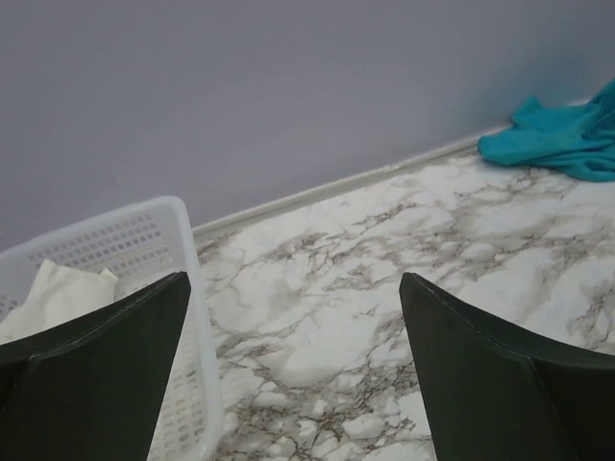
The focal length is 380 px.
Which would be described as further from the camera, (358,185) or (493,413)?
(358,185)

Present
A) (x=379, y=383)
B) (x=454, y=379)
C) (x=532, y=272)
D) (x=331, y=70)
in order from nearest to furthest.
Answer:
(x=454, y=379)
(x=379, y=383)
(x=532, y=272)
(x=331, y=70)

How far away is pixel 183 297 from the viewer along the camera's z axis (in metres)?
0.14

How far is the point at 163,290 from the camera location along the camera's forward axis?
0.13m

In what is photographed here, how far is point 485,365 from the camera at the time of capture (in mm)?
80

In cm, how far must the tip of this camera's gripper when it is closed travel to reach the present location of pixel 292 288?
35.4

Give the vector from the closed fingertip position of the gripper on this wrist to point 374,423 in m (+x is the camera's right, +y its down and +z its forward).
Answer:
(0.070, 0.166, 0.219)

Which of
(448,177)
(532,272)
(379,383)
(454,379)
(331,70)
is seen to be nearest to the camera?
(454,379)

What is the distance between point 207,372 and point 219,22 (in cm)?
38.5

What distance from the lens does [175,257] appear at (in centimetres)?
54.0

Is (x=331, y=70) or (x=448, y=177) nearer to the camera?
(x=331, y=70)

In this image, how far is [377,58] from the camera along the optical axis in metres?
0.52

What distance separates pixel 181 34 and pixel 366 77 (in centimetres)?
25.3

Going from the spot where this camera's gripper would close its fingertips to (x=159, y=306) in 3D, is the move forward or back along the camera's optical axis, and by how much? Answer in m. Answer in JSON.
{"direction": "back", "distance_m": 0.026}

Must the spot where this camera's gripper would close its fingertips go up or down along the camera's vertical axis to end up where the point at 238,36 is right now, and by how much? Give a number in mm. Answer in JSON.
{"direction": "up", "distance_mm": 259}

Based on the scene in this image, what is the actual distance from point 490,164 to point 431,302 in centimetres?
56.6

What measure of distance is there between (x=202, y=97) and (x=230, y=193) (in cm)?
16.1

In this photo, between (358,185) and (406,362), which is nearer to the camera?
(406,362)

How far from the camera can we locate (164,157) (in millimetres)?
530

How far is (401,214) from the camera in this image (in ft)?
1.84

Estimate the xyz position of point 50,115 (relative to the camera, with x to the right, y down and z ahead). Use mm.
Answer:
(-314, -145, 451)

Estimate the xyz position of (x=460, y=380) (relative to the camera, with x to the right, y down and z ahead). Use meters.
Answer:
(0.038, 0.037, 0.094)

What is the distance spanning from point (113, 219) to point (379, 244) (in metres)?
0.36

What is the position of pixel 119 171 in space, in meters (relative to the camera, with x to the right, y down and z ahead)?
(-0.267, -0.089, 0.524)

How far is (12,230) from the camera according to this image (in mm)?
538

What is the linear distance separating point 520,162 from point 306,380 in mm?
465

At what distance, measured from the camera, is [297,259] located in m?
0.53
